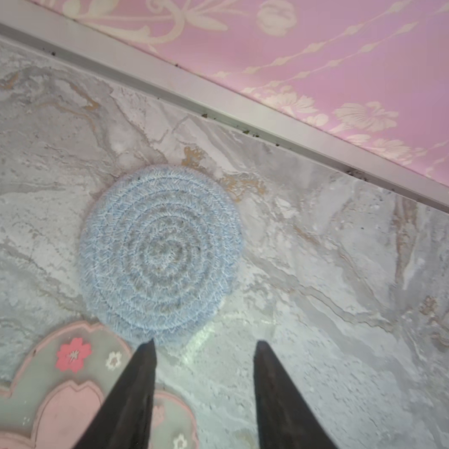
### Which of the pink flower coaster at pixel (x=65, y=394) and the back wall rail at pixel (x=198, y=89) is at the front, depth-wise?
the pink flower coaster

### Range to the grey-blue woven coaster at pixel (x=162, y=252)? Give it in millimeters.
~181 millimeters

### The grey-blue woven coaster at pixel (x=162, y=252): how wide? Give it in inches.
~4.0 inches

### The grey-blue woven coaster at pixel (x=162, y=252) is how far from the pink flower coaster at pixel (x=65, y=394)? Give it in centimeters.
~8.9 centimeters

